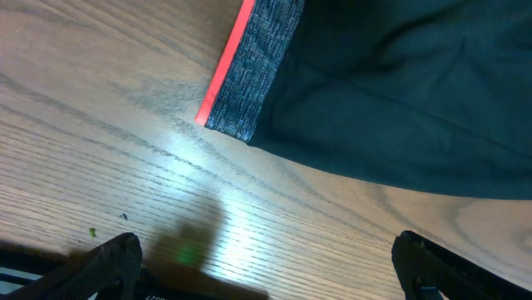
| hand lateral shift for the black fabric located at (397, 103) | right 0.116 meters |
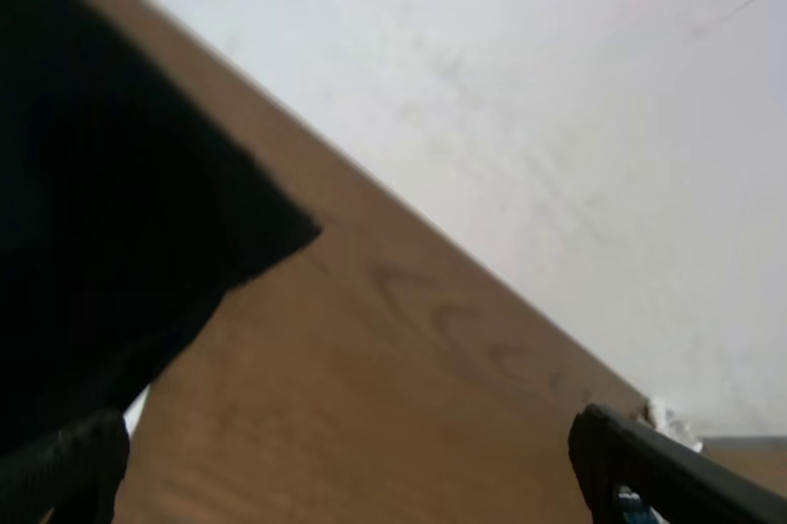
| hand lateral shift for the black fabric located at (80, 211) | left 0.134 meters |
